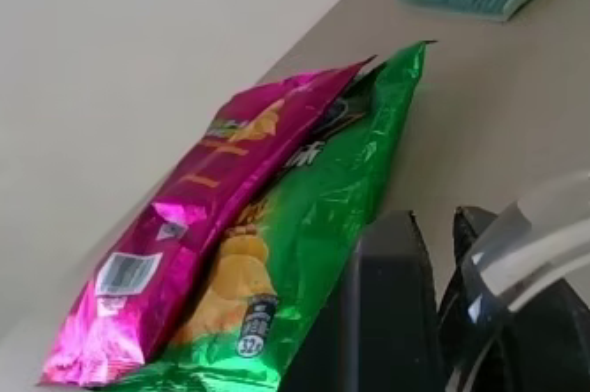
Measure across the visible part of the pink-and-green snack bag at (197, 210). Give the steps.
Actual size ≈ 20.9 cm
Edges: (74, 384), (294, 76)
Apparent size = √((294 − 74)² + (384 − 76)²) = 379 px
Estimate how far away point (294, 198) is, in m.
0.30
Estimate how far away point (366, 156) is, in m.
0.32
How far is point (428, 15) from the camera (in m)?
0.47
